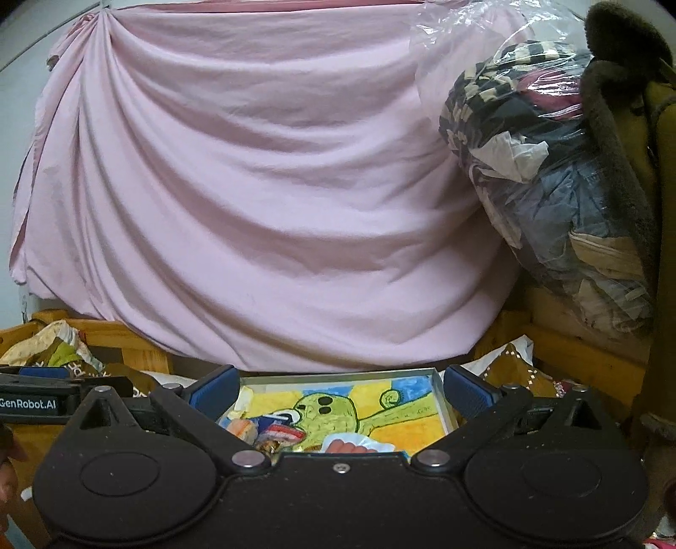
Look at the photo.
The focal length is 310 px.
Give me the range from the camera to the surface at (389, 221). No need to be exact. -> About 22 inches
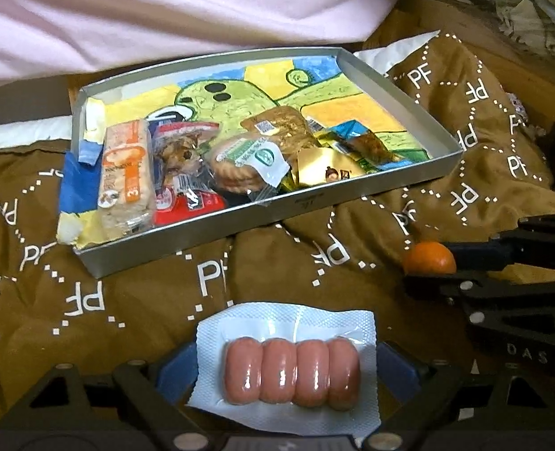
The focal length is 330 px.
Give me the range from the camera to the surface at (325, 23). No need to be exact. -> About 17 inches
